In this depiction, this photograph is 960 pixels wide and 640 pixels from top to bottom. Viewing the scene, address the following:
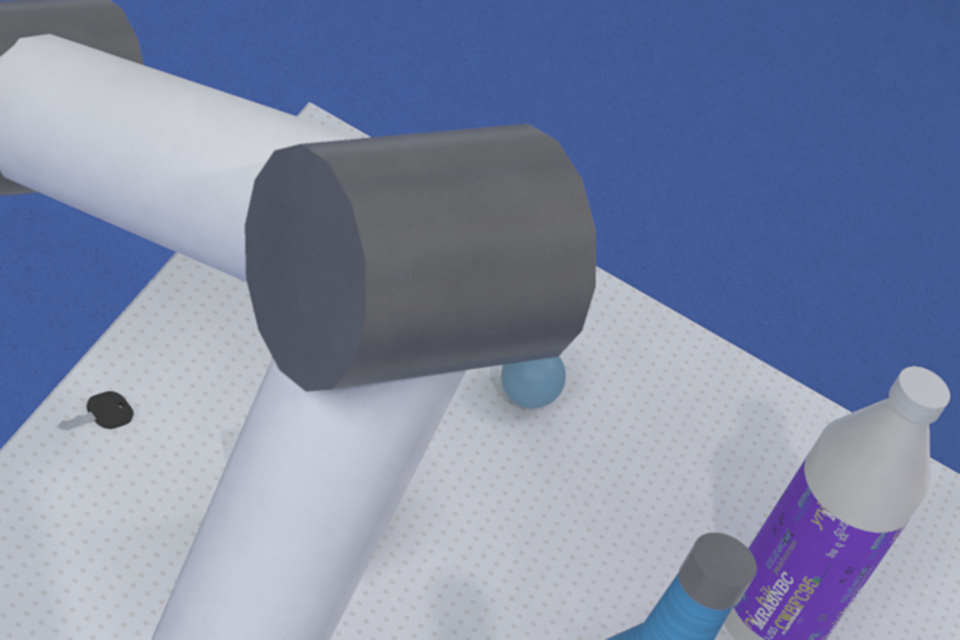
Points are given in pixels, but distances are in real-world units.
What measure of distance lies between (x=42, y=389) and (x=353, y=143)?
1816 millimetres

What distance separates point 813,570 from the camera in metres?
1.52

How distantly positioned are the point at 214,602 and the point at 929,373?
56.7 cm

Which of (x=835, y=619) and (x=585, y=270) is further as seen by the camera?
(x=835, y=619)

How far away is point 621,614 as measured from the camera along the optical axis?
1561 mm

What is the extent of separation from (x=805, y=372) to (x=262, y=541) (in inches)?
84.07

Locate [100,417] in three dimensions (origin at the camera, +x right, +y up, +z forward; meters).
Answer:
(-0.214, -0.055, 1.527)

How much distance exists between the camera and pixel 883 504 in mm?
1479

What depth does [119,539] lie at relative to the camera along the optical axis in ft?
4.84

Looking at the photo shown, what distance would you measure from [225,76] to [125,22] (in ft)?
6.37

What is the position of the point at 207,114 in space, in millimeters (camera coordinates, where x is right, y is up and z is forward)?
(-102, 77, 1010)

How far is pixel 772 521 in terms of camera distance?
154.0cm

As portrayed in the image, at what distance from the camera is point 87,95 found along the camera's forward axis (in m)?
1.07

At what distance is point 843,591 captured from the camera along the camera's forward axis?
1533mm

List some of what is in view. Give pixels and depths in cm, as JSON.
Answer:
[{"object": "bottle", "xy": [841, 514], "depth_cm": 149.0}]

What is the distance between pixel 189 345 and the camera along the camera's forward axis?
1.59 metres

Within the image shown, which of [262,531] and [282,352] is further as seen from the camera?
[262,531]

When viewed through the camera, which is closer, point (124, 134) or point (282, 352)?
point (282, 352)
